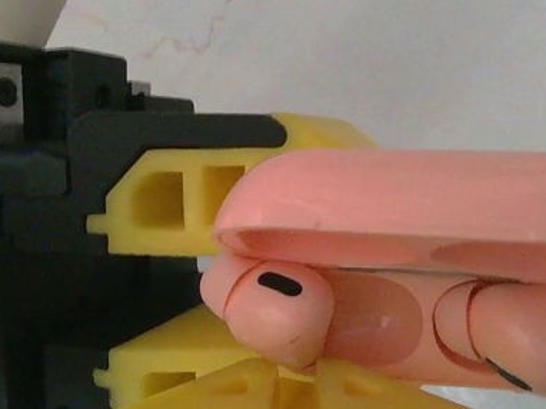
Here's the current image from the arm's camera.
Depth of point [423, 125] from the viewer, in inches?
It's roughly 10.8 inches from the lens.
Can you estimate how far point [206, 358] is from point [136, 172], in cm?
Roughly 3.6 centimetres.
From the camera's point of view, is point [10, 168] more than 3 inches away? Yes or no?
yes
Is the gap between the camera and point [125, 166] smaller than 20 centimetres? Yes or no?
yes
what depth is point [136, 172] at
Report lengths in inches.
Maybe 4.0 inches.
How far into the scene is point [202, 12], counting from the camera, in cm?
Point [202, 12] sits about 39.3 centimetres away.
